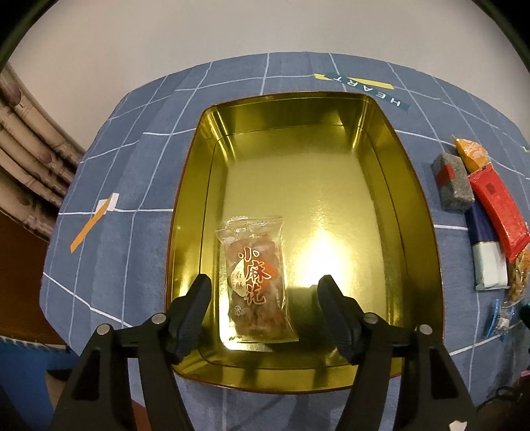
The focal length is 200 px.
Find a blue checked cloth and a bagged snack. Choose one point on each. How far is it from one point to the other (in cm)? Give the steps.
Blue checked cloth: at (111, 280), depth ~ 17.3 cm
Bagged snack: at (258, 315), depth ~ 12.9 cm
Difference across the image ~ 16.4 cm
Depth difference = 17.3 - 12.9 = 4.4 cm
Total distance = sqrt(difference across the image**2 + depth difference**2) = sqrt(16.4**2 + 4.4**2) = 17.0 cm
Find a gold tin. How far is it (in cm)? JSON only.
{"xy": [321, 160], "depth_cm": 18.9}
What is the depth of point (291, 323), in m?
0.140
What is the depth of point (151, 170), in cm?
21.9
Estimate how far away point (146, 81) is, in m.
0.369
